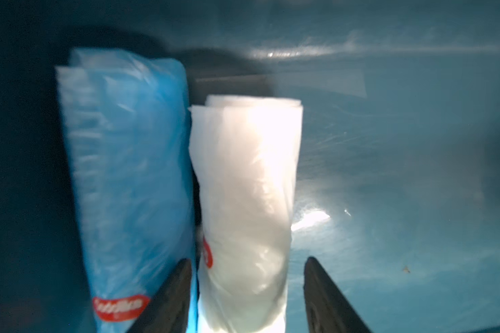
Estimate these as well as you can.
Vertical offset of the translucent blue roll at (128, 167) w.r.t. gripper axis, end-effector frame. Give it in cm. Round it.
Go 5 cm up.
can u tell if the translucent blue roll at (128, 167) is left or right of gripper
Looks like left.
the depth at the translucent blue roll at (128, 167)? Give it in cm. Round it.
The translucent blue roll at (128, 167) sits about 7 cm away.
